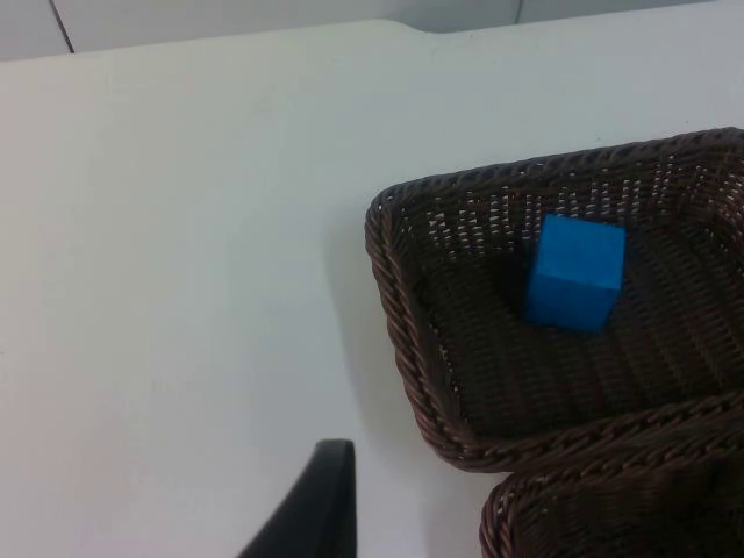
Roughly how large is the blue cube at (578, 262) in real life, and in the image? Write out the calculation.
Real span ~ 6.9 cm
Edges: (566, 328), (587, 221)
Apparent span = sqrt((587 - 566)**2 + (328 - 221)**2) = 109 px
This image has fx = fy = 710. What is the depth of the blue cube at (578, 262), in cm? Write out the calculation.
Depth = focal length * real span / apparent span = 710 * 6.9 / 109 = 44.9 cm
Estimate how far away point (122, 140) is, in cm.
55.8
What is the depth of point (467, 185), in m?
0.456
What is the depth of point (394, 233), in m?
0.442
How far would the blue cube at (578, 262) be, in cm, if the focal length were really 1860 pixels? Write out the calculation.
Depth = focal length * real span / apparent span = 1860 * 6.9 / 109 = 117.7 cm
